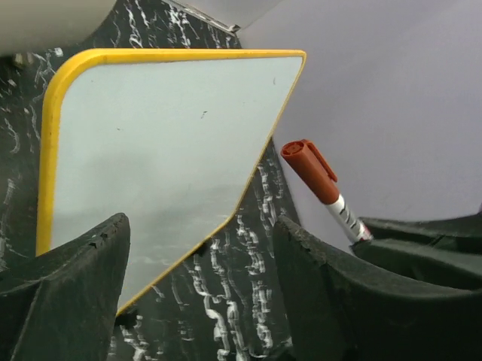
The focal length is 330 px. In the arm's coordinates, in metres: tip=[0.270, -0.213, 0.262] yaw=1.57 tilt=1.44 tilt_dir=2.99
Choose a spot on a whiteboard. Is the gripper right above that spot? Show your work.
Whiteboard: at (160, 116)
Spot straight below the gripper: (1, 290)
Gap right in the image: about 0.000 m
Gap up in the image: about 0.082 m
Image right, in the arm's axes = (cos(yaw), sin(yaw)) = (cos(1.57), sin(1.57)) = (0.001, 1.000)
Image up, in the arm's axes = (-sin(yaw), cos(yaw)) = (-1.000, 0.001)
Move = gap right * image right + gap up * image up = 0.000 * (0.001, 1.000) + 0.082 * (-1.000, 0.001) = (-0.082, 0.000) m
Target = tip + move = (0.270, -0.213) + (-0.082, 0.000) = (0.188, -0.213) m
Distance to move = sqrt((-0.082)^2 + 0.000^2) = 0.082 m
Lined up (within 0.02 m)? 0.082 >= 0.02, so no
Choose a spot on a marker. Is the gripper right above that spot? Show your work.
Marker: at (303, 157)
Spot straight below the gripper: (1, 290)
Gap right in the image: about 0.022 m
Gap up in the image: about 0.026 m
Image right, in the arm's axes = (cos(yaw), sin(yaw)) = (cos(1.57), sin(1.57)) = (0.001, 1.000)
Image up, in the arm's axes = (-sin(yaw), cos(yaw)) = (-1.000, 0.001)
Move = gap right * image right + gap up * image up = 0.022 * (0.001, 1.000) + 0.026 * (-1.000, 0.001) = (-0.026, 0.022) m
Target = tip + move = (0.270, -0.213) + (-0.026, 0.022) = (0.244, -0.191) m
Distance to move = sqrt((-0.026)^2 + 0.022^2) = 0.034 m
Lined up (within 0.02 m)? 0.034 >= 0.02, so no
